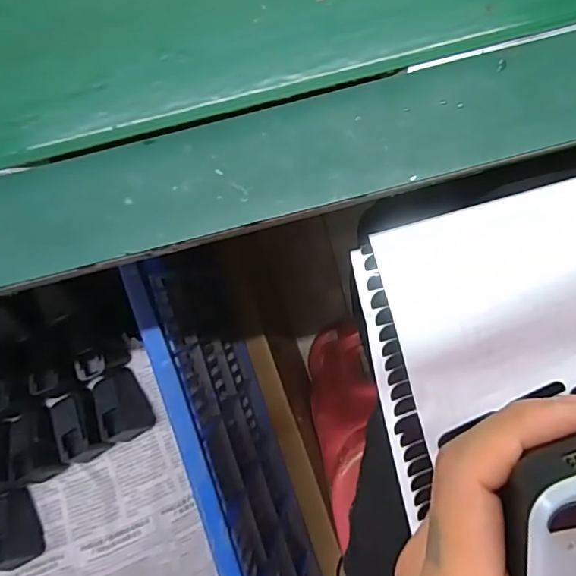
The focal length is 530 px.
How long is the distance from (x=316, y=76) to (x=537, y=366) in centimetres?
18.9

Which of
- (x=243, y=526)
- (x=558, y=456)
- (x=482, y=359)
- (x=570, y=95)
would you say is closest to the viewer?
(x=558, y=456)

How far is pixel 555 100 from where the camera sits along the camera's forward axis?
0.22 m

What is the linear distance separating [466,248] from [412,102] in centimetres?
7.4

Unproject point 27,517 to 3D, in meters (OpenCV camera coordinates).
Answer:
(-0.254, 0.222, 0.612)

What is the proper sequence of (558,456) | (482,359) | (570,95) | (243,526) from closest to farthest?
(558,456)
(570,95)
(482,359)
(243,526)

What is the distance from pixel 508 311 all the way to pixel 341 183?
100mm

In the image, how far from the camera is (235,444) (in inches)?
26.59

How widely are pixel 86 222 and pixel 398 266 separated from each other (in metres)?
0.15

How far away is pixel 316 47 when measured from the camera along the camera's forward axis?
0.25m

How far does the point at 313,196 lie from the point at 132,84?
10.9 cm

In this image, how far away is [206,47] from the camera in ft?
0.83

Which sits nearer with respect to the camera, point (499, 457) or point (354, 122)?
point (499, 457)

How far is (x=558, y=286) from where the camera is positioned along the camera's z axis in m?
0.24

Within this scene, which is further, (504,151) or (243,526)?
(243,526)

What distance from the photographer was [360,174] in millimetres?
240

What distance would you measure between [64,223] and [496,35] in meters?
0.22

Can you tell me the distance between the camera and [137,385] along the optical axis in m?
0.59

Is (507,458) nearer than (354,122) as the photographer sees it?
Yes

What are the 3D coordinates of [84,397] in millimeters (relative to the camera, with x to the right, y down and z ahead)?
(-199, 104, 586)

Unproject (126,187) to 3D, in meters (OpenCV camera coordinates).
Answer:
(-0.075, -0.048, 0.255)

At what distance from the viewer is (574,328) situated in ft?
0.85

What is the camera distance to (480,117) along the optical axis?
22.9 centimetres
